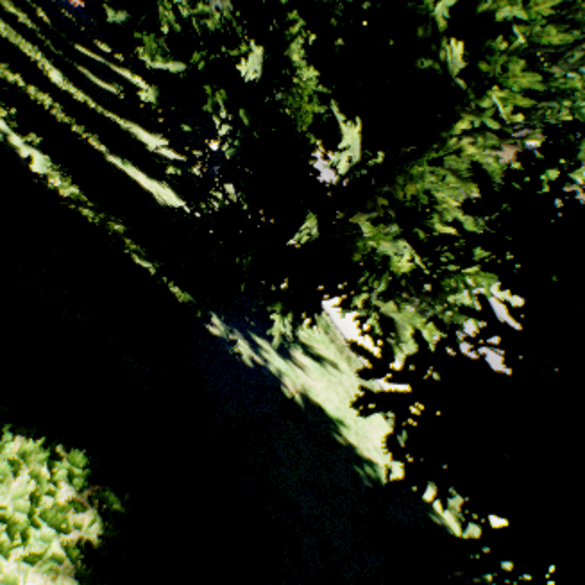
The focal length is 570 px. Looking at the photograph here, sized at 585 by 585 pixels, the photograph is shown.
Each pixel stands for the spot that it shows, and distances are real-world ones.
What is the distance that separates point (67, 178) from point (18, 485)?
5360 millimetres

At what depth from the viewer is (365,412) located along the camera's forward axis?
3725 mm

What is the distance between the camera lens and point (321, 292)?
816cm

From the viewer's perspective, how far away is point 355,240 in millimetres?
6817

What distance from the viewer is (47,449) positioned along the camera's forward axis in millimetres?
3185

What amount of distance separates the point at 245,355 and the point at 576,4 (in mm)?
5742

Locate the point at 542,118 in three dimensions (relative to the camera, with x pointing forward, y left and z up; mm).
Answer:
(7803, -3253, 2338)

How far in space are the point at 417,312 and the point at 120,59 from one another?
85.8ft

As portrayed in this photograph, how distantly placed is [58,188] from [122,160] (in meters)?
5.30

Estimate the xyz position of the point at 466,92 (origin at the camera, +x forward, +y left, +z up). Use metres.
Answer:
(6.79, -2.00, 2.38)

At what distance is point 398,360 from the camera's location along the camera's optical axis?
11.1 m

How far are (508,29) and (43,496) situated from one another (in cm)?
699

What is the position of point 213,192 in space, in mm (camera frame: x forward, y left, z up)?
(14943, 2131, 2738)

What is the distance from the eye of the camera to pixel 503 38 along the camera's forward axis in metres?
7.17

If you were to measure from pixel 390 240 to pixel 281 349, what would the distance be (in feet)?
8.99

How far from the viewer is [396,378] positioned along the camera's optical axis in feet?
15.5

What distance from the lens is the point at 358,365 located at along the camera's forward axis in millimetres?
9827

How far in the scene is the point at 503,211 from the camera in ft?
13.9
